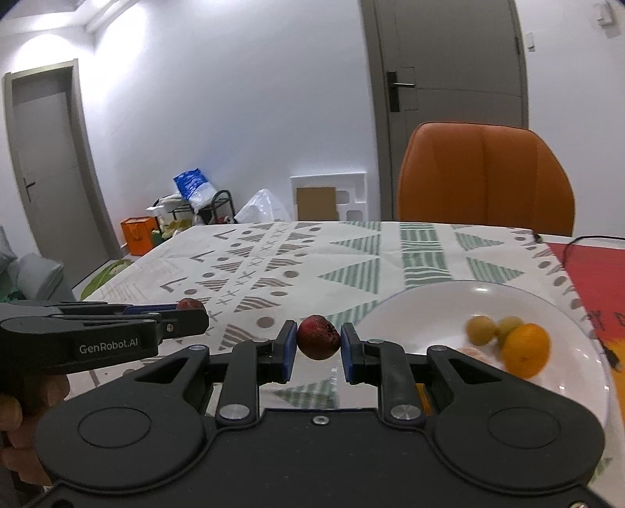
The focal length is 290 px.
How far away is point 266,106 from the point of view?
159.3 cm

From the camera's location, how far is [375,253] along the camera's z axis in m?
0.390

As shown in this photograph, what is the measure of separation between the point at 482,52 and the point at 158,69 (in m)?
2.167

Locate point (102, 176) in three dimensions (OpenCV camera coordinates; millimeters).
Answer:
(-2041, -764, 2077)

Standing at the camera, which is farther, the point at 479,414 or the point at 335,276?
the point at 335,276

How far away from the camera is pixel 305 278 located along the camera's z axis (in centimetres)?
35.9

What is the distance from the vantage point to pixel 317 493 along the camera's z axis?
0.036 metres

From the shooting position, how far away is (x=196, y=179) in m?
1.854

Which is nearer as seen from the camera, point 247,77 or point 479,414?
point 479,414

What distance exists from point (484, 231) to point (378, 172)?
1.285m

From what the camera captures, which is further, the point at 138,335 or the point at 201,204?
the point at 201,204

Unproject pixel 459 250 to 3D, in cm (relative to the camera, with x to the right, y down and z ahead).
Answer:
(18.8, -1.1, 36.7)

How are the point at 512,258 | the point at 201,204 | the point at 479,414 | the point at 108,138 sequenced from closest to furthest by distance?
the point at 479,414 → the point at 512,258 → the point at 201,204 → the point at 108,138

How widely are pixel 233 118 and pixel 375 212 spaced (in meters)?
1.098

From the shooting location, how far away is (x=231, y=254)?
1.475 ft

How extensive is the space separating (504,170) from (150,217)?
7.964ft

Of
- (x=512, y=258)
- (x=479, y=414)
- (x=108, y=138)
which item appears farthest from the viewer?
(x=108, y=138)

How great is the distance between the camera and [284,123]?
162.1cm

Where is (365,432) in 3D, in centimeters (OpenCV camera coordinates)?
(0.9, 3.5, 5.1)

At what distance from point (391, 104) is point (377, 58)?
0.909ft

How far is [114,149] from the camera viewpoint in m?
2.032

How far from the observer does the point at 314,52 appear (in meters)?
1.363

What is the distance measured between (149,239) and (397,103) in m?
2.153
